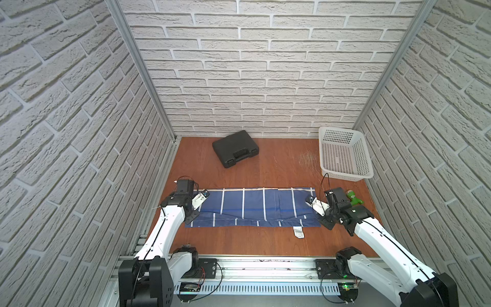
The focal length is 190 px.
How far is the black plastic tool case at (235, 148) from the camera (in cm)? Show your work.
Edges: (217, 156), (253, 139)
Physical size ≈ 24.8 cm
Apparent size = sqrt((253 - 217)^2 + (156 - 139)^2) = 40 px
Distance = focal length * physical size / apparent size = 190 * 24.8 / 40 = 117.8 cm
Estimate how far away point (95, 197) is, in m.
0.648
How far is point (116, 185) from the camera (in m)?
0.751
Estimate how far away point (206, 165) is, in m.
1.088
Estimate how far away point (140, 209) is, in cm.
91.9
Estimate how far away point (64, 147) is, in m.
0.533
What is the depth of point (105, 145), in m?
0.689
